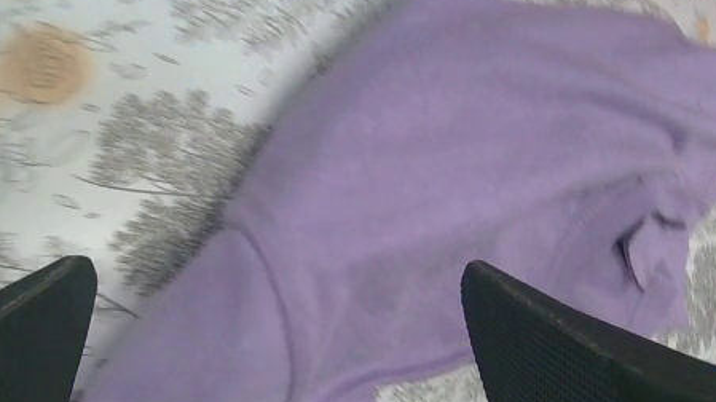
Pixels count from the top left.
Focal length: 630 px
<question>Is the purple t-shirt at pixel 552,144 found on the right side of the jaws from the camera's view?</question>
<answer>Yes.</answer>
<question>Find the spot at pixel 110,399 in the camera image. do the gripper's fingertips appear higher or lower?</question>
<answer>Higher.</answer>
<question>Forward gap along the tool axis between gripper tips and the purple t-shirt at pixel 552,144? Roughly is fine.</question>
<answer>Approx. 5 inches.</answer>
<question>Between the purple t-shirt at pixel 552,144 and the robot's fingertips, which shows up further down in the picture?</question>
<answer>The robot's fingertips.</answer>
